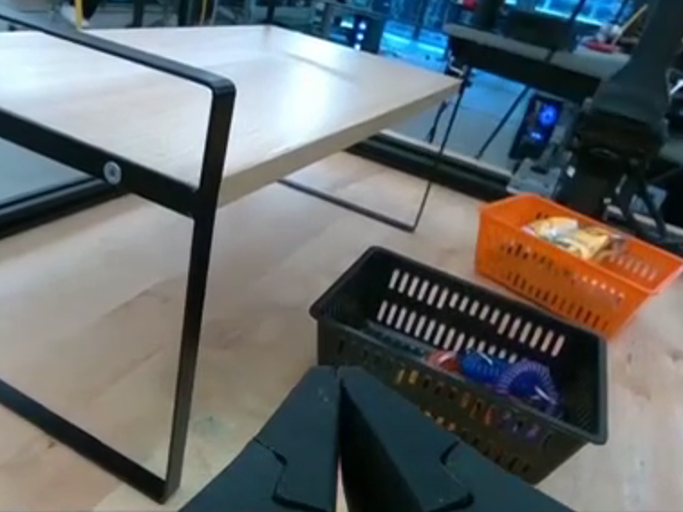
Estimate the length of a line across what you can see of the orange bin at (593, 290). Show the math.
True span ~ 13.9 cm
Edge pixels: (481, 226), (645, 297)
Span in pixels = sqrt((645 - 481)**2 + (297 - 226)**2) = 179 px
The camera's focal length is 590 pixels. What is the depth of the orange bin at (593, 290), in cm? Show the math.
Distance = focal length * true span / span in pixels = 590 * 13.9 / 179 = 45.8 cm
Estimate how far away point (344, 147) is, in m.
0.304
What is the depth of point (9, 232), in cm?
43.6
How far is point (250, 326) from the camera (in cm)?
40.2
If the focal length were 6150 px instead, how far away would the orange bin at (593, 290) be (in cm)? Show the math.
Distance = focal length * true span / span in pixels = 6150 * 13.9 / 179 = 477.6 cm
